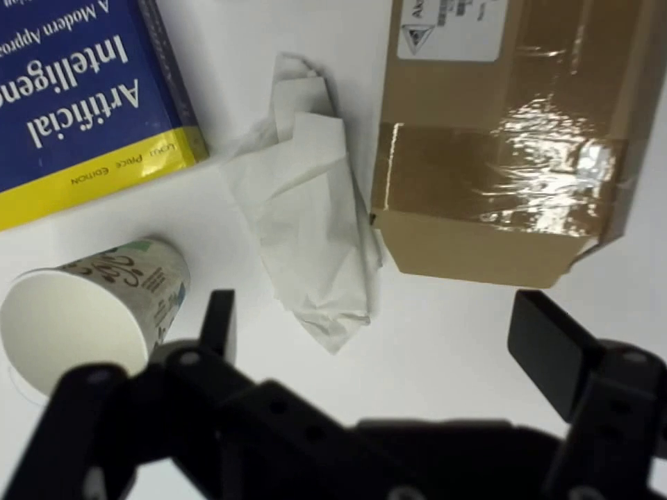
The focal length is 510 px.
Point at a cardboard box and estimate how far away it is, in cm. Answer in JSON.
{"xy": [495, 166], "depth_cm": 27.9}
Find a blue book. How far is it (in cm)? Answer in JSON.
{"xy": [35, 105], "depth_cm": 31.7}
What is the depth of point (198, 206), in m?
0.370
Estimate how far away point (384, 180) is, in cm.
30.2
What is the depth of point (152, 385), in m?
0.113
